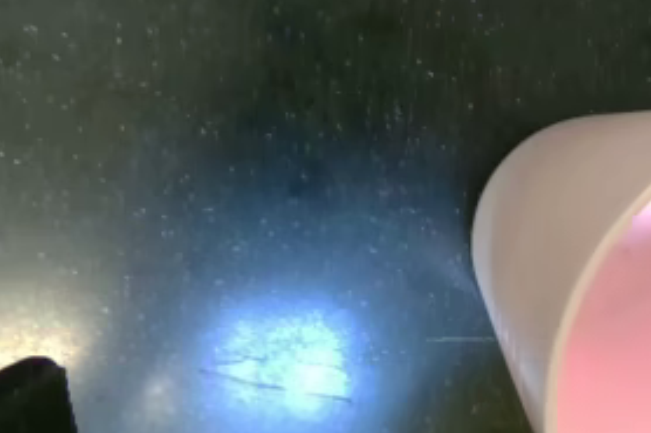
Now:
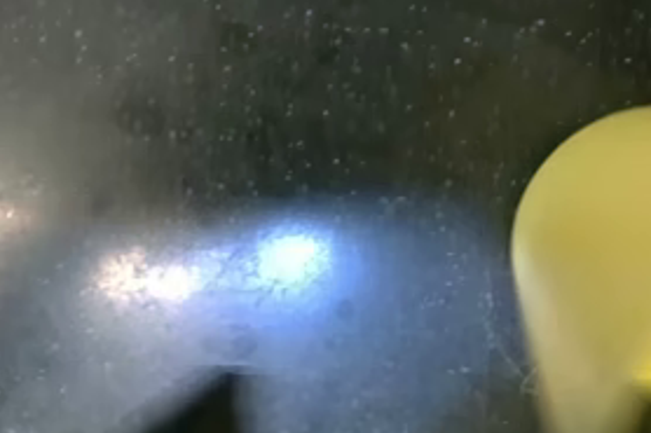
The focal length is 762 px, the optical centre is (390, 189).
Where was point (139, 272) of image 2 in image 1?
out of view
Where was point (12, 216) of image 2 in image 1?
out of view
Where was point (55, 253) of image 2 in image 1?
out of view
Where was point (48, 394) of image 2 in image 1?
out of view
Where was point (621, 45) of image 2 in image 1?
out of view
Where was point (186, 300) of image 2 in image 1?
out of view
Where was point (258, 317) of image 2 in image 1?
out of view
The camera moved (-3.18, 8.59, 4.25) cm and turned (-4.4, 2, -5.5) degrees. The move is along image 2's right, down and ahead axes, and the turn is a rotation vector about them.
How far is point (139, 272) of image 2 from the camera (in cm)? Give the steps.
In image 1: out of view, so can't triangulate
Depth by eye ≈ 15.2 cm
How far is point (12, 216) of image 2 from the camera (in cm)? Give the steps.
In image 1: out of view, so can't triangulate
Depth by eye ≈ 14.4 cm
